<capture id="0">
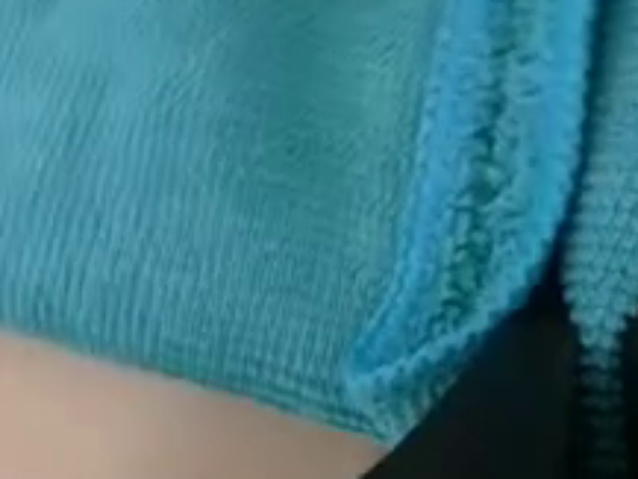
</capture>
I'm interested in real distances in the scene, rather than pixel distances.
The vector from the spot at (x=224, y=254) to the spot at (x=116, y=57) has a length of 27 millimetres.
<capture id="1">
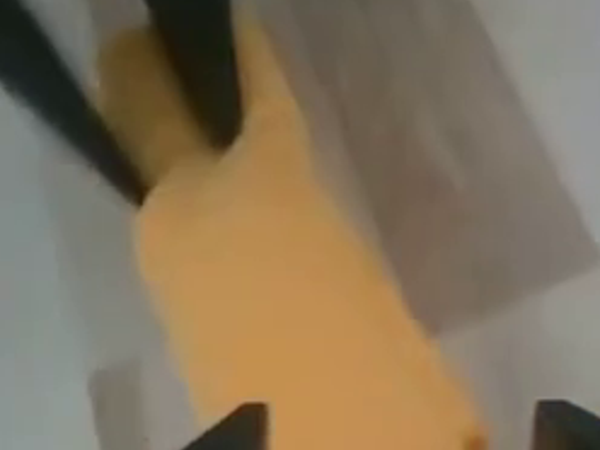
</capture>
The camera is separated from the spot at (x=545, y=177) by 191 millimetres.
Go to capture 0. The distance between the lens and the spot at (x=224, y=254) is 111 millimetres.
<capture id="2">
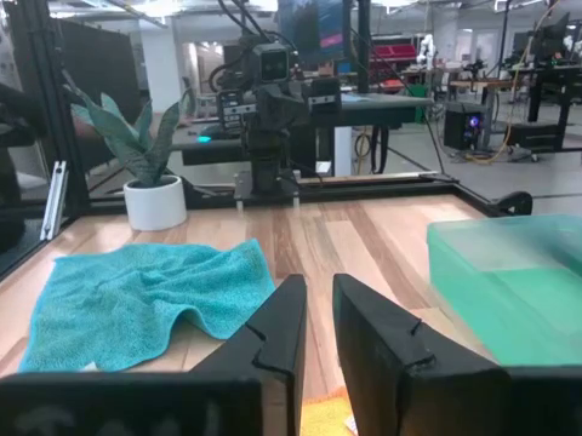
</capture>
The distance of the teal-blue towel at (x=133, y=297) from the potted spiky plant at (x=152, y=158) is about 308 millimetres.
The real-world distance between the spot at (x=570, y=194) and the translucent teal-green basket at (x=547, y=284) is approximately 3504 millimetres.
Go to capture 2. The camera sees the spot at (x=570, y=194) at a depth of 3284 millimetres.
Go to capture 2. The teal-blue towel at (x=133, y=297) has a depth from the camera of 399 millimetres.
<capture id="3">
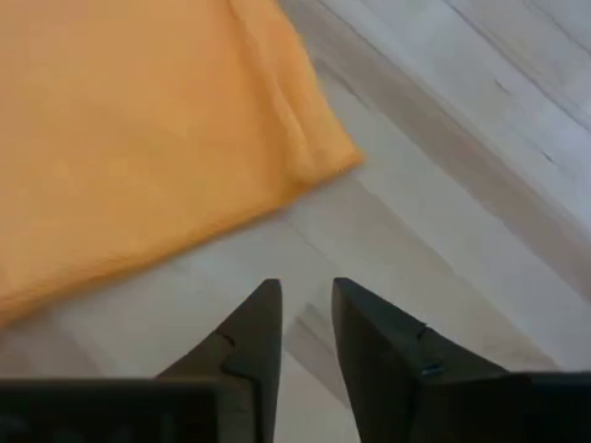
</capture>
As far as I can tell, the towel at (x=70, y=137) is 154 millimetres from the camera.
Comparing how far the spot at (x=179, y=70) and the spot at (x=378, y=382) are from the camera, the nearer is the spot at (x=378, y=382).
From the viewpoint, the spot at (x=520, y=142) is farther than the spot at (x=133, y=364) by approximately 105 millimetres.
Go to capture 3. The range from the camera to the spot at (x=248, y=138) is 181 millimetres.
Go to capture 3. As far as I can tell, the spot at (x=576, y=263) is 223 millimetres from the camera.
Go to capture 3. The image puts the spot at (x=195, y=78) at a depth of 183 millimetres.
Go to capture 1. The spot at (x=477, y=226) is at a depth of 191 millimetres.
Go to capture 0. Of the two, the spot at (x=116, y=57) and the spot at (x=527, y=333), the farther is the spot at (x=116, y=57).
